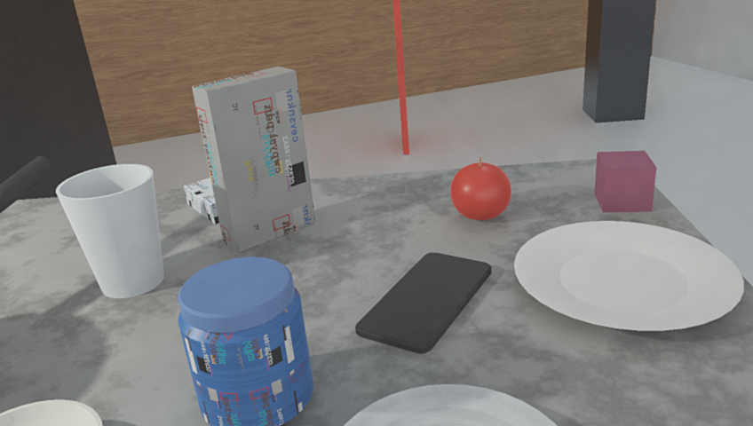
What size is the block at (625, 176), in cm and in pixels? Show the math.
True size: about 7.1 cm
Edges: (625, 151), (625, 211)
Apparent size = 211 - 151 = 60 px
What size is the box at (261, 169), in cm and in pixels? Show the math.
True size: about 18.7 cm
Edges: (242, 74), (275, 238)
Apparent size = sqrt((275 - 242)^2 + (238 - 74)^2) = 167 px
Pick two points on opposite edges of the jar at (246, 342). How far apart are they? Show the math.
True size: about 8.3 cm
Edges: (185, 352), (305, 334)
Apparent size = sqrt((305 - 185)^2 + (352 - 334)^2) = 121 px
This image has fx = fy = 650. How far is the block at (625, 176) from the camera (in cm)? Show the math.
Depth = focal length * true size / apparent size = 650 * 7.1 / 60 = 76.9 cm
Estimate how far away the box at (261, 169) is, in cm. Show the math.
Depth = focal length * true size / apparent size = 650 * 18.7 / 167 = 72.8 cm
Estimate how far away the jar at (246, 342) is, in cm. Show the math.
Depth = focal length * true size / apparent size = 650 * 8.3 / 121 = 44.6 cm
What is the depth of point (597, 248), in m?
0.661
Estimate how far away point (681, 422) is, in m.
0.446
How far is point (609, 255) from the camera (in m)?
0.649
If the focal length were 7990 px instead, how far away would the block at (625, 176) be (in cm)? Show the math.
Depth = focal length * true size / apparent size = 7990 * 7.1 / 60 = 945.5 cm
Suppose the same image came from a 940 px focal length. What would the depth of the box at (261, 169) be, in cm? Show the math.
Depth = focal length * true size / apparent size = 940 * 18.7 / 167 = 105.3 cm
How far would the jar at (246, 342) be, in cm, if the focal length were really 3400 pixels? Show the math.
Depth = focal length * true size / apparent size = 3400 * 8.3 / 121 = 233.2 cm
